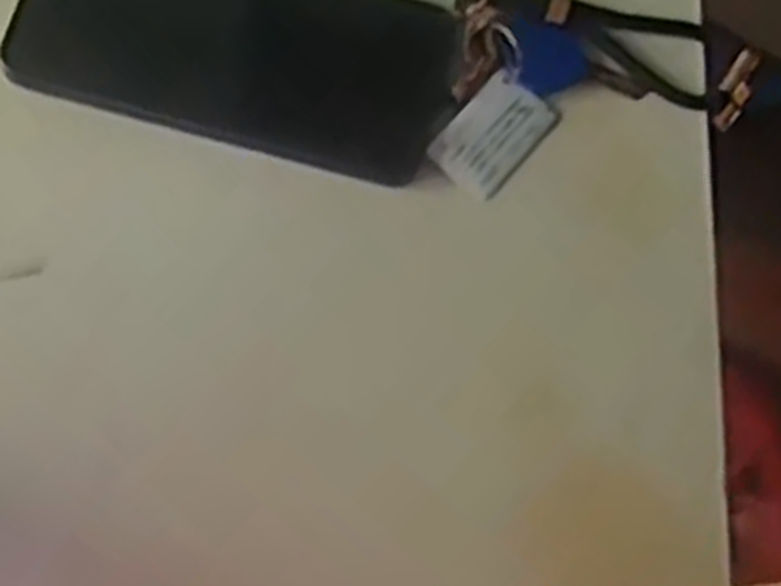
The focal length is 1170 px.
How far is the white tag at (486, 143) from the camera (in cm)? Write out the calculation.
Opposite edges: (531, 90), (452, 183)
True span ≈ 4.7 cm
Span in the image = √((531 - 452)² + (183 - 90)²) = 122 px
Depth = focal length × true span / span in the image = 1170 × 4.7 / 122 = 45.1 cm
